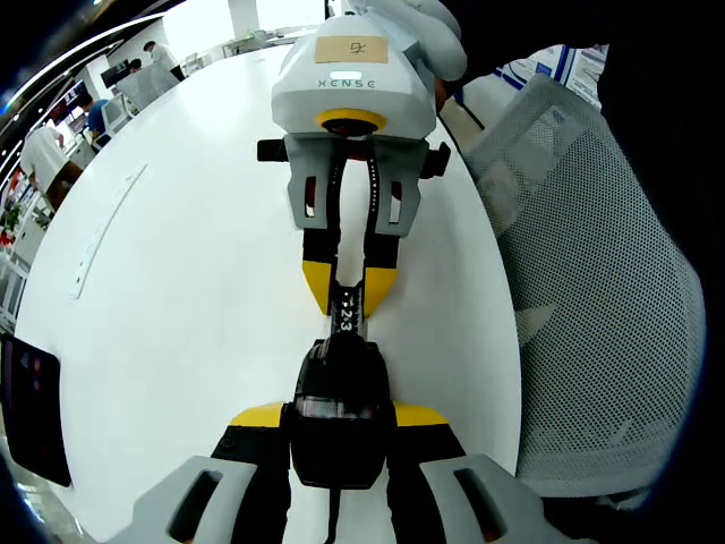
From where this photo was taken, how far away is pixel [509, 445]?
About 0.144 meters.
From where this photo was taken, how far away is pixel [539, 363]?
About 0.181 meters.
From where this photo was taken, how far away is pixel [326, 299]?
About 0.181 meters.
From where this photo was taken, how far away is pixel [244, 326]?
About 0.189 meters.
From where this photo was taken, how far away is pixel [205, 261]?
About 0.215 meters.
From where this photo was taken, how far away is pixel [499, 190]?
About 0.253 meters.
